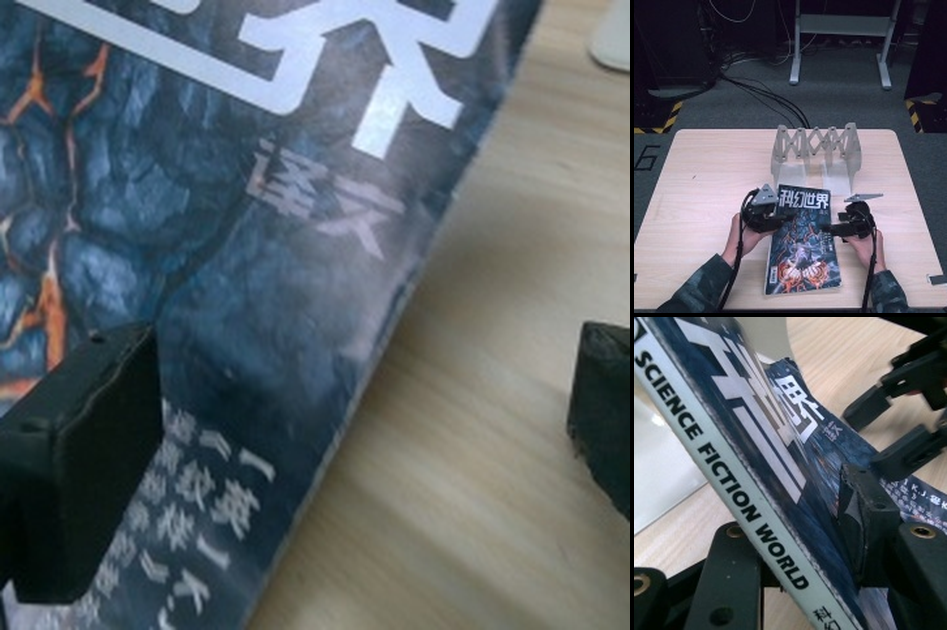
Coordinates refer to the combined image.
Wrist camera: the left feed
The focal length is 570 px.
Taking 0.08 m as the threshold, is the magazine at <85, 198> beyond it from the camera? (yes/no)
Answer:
Yes
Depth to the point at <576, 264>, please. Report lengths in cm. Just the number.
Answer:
11.7
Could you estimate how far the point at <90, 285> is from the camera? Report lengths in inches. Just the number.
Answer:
4.6
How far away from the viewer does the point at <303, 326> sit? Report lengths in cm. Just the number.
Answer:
10.4
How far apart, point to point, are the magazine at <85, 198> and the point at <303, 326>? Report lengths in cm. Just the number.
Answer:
5.5
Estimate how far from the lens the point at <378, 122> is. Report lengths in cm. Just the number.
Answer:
9.7
